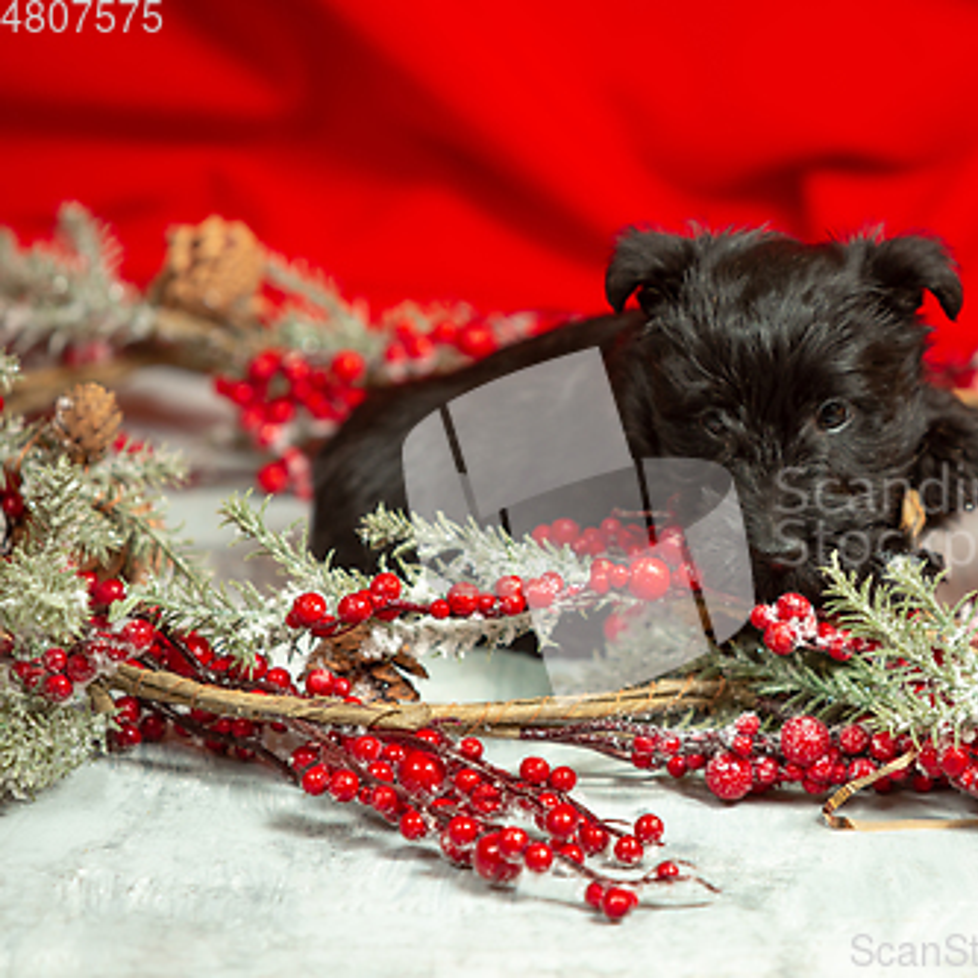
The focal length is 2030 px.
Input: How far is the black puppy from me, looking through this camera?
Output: around 71.2 cm
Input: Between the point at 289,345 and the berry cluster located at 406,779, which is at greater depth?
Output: the point at 289,345
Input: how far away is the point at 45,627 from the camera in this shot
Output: around 66.4 cm
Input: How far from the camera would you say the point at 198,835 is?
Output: around 67.5 cm
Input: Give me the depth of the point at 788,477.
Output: around 70.8 cm
